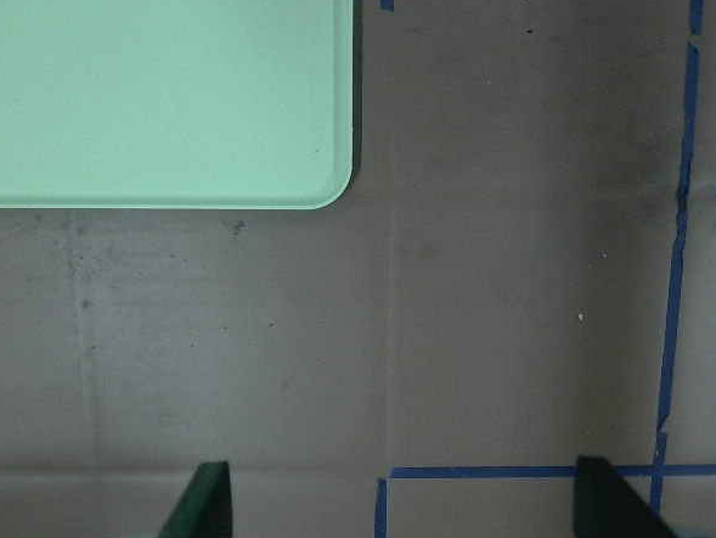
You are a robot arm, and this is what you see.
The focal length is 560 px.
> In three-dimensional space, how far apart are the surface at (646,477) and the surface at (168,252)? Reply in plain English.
Straight-line distance, the surface at (646,477) to the surface at (168,252): 0.443 m.
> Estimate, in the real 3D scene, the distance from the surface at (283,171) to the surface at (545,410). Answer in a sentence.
The segment joining the surface at (283,171) and the surface at (545,410) has a length of 0.291 m.
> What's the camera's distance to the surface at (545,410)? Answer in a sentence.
In this image, the depth of the surface at (545,410) is roughly 0.472 m.
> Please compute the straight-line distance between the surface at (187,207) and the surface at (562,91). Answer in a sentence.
The surface at (187,207) and the surface at (562,91) sit about 0.302 m from each other.
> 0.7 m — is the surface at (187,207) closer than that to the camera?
yes
